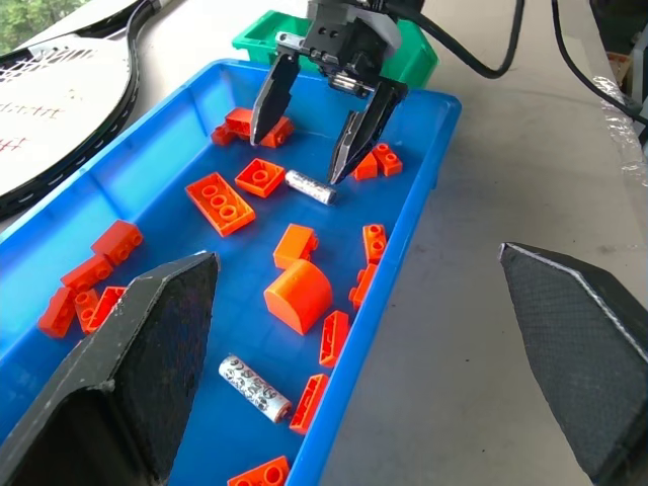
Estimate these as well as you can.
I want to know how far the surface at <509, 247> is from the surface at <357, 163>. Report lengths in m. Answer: roughly 0.184 m
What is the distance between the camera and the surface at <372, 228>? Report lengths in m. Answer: Close to 0.274 m.
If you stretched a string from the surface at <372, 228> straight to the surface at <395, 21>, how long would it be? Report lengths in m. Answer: 0.135 m
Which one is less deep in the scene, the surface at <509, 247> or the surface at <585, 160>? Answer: Going with the surface at <509, 247>.
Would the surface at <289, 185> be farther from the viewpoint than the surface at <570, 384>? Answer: Yes.
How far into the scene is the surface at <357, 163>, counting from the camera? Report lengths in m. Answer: Roughly 0.272 m.
